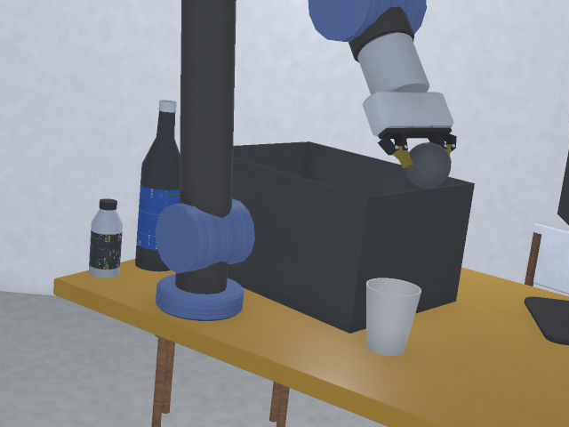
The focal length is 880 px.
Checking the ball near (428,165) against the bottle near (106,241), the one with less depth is the ball.
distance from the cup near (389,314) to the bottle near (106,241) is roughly 0.52 metres
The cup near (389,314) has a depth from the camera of 1.28 metres.
